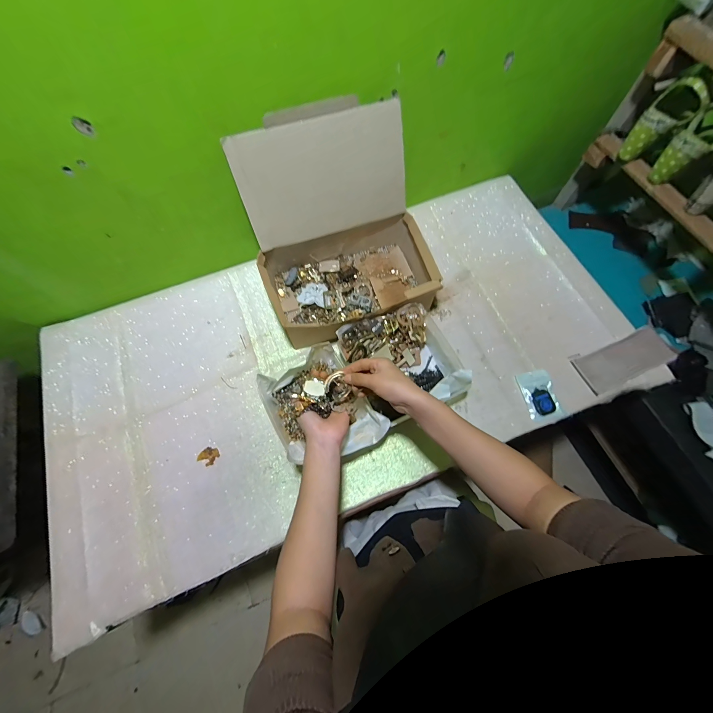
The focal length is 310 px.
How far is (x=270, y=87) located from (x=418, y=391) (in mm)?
499

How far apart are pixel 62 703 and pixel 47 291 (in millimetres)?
1342

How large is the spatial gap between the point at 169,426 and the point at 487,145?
3.139ft

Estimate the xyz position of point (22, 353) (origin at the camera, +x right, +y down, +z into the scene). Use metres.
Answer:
(-0.716, -0.006, 0.657)

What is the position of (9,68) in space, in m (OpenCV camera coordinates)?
(-0.401, -0.333, 0.355)

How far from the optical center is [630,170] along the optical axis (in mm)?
692

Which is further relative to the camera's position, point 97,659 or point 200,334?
point 97,659

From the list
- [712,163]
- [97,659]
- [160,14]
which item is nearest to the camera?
[160,14]

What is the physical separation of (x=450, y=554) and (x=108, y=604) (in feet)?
1.903

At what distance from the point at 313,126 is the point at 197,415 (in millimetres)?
570

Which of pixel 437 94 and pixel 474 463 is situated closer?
pixel 474 463

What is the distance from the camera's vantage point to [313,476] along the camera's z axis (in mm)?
421

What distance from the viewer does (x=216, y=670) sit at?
106.6 cm

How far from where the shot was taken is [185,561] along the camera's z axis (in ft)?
1.712

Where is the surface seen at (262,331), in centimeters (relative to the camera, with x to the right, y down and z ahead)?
(-20.6, -5.5, 67.5)

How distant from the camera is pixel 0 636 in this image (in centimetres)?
102.5

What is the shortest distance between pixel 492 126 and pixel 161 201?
0.730 m

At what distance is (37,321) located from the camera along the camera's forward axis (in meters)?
0.652

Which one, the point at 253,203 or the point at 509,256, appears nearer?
the point at 253,203

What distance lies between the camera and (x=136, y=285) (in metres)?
0.685

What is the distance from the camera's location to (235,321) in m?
0.685

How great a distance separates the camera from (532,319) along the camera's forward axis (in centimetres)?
66.9

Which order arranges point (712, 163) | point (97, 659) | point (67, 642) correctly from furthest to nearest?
point (97, 659) → point (712, 163) → point (67, 642)
